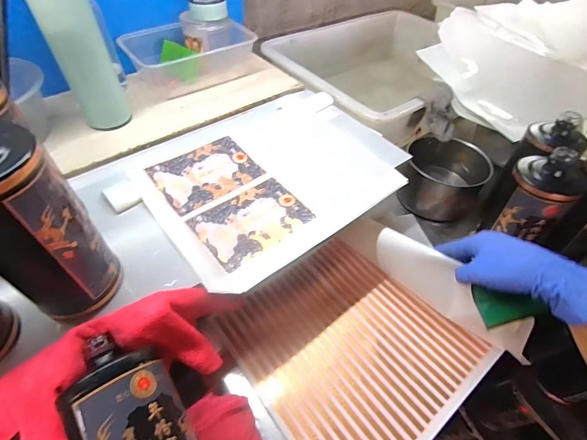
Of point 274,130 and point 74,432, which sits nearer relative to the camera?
point 74,432

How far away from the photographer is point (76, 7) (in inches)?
15.47

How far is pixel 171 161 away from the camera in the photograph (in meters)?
0.449

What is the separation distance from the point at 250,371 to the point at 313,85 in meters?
0.489

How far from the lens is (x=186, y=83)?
572 mm

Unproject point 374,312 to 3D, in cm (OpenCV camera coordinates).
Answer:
(11.4, 13.0, 46.4)

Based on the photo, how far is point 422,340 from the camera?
439mm

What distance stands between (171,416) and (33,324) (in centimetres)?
18.2

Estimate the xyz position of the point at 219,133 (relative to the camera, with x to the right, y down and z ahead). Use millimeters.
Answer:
(-115, -135, 512)

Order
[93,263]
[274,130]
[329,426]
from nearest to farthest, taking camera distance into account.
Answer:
[93,263], [329,426], [274,130]

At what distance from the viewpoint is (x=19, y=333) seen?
30.7 cm

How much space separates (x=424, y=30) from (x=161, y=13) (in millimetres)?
694

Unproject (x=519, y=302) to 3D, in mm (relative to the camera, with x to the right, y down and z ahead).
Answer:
(223, 82, 325)

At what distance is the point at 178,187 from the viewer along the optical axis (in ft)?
1.400

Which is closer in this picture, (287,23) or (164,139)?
(164,139)

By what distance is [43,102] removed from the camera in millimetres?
470

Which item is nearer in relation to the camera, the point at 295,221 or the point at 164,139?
the point at 295,221

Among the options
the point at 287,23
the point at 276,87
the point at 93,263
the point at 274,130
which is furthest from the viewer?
the point at 287,23

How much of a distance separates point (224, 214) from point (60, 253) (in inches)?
7.00

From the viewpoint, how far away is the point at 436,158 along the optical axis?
0.632 m

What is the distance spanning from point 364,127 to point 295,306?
0.309m

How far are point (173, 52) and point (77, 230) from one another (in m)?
0.431

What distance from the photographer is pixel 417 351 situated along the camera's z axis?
0.427 m
